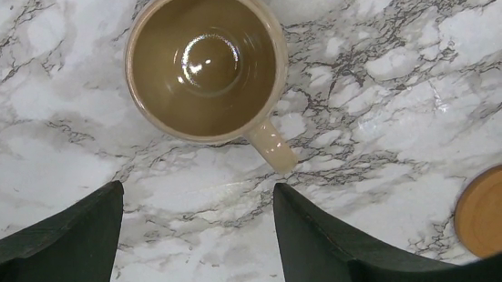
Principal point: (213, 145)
Assuming camera axes x right, y down, z forward, what's the position vector of the beige mug with respect to the gripper fingertips, in m? -> (0.002, -0.091, 0.120)
